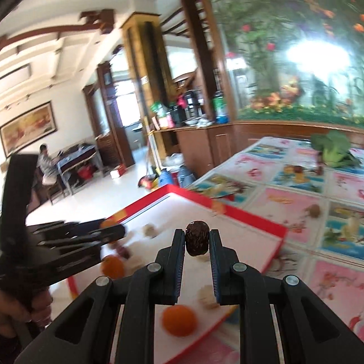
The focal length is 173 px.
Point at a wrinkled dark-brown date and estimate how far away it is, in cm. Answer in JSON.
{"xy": [196, 241], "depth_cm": 11.7}
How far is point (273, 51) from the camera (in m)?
0.913
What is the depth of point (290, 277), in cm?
6.4
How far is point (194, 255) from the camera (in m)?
0.120
